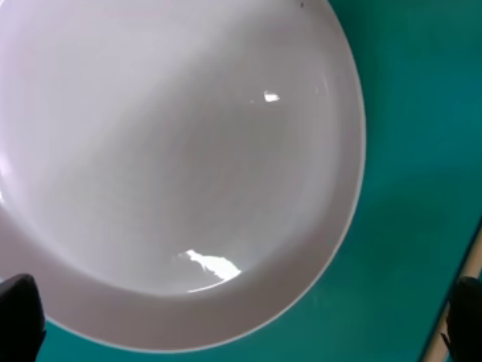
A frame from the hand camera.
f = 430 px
Pointing the fingers straight at the plate near x=141, y=116 calls for a shift of 0.04 m to the left and 0.00 m up.
Compared with the fingertips, the stick near x=480, y=256 sits off to the side by 0.09 m to the right.
Only counting the approach direction, the stick near x=480, y=256 is forward of the fingertip plane by 0.06 m.
The z-distance from the camera to the plate near x=141, y=116 is 0.19 m.
